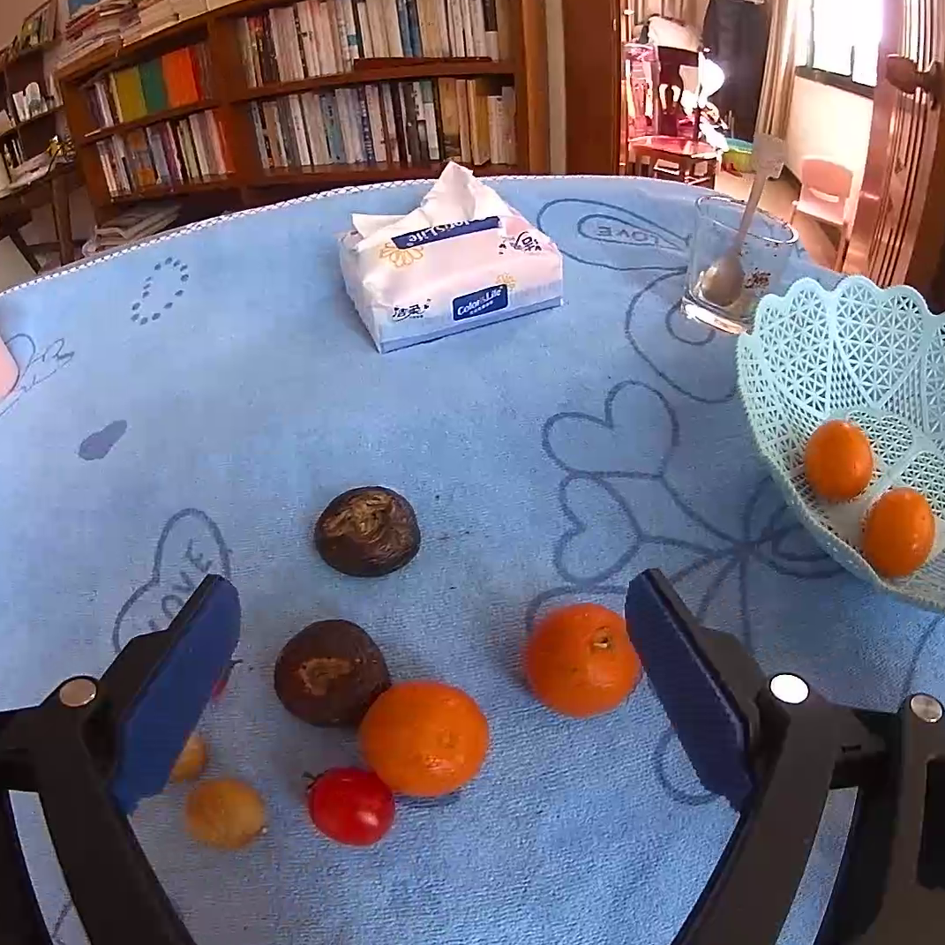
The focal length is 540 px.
Adding atmospheric haze in post, where far objects fade toward gray, which of the small red tomato at [351, 805] or the dark wrinkled round fruit at [366, 530] would fade more toward gray?
a: the dark wrinkled round fruit
b: the small red tomato
a
With equal real widths, which would appear wider in the image: the small red tomato at [351, 805] or the dark wrinkled round fruit at [366, 530]?
a: the small red tomato
b: the dark wrinkled round fruit
a
